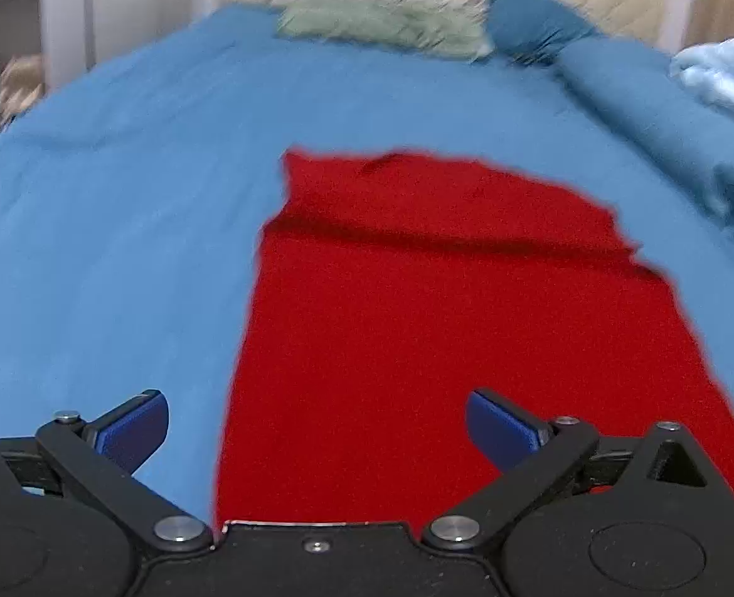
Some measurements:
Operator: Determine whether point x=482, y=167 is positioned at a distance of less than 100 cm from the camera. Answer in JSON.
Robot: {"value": true}
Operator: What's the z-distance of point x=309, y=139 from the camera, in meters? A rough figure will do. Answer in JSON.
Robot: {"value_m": 0.59}
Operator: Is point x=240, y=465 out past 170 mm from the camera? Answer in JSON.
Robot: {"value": true}
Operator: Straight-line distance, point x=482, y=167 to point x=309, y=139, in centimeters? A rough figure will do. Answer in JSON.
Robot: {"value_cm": 24}
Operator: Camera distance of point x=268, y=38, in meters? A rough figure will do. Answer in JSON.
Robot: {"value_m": 1.09}
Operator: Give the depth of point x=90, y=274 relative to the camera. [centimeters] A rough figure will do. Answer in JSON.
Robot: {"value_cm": 33}
